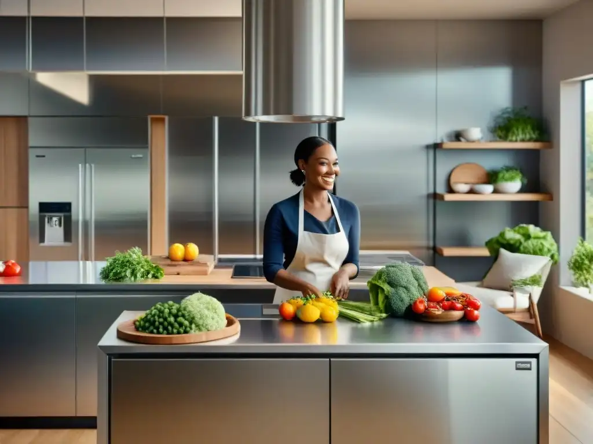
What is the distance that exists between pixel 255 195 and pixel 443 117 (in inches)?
71.9

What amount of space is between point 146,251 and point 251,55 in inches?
131

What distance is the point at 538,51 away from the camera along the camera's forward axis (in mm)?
6746

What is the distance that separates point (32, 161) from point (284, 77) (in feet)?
12.0

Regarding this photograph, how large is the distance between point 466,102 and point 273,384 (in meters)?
4.75

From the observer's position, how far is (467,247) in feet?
22.3

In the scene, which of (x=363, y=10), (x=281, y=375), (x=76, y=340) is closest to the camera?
(x=281, y=375)

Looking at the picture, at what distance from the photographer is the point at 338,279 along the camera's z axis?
324 cm

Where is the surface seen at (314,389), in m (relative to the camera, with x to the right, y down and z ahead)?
(0.06, 0.57, 2.58)

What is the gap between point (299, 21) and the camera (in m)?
3.47

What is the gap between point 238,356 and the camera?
2574mm

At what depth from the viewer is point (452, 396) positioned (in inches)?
102

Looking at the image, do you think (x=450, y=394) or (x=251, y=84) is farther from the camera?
(x=251, y=84)

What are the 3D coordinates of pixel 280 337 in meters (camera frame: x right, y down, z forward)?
(-0.06, 0.41, 2.65)

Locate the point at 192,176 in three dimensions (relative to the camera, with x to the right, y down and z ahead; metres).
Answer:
(-0.89, -0.40, 6.49)

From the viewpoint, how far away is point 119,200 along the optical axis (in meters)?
6.44

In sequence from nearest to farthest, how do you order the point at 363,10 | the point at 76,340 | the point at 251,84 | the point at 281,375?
the point at 281,375, the point at 251,84, the point at 76,340, the point at 363,10

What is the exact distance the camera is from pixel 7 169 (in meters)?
6.72

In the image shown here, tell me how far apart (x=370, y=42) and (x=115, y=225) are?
9.05 ft

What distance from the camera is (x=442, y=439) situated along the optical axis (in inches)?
102

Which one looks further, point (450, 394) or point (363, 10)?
point (363, 10)

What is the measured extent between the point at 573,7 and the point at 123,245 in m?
4.21

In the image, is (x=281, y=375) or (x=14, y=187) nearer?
(x=281, y=375)
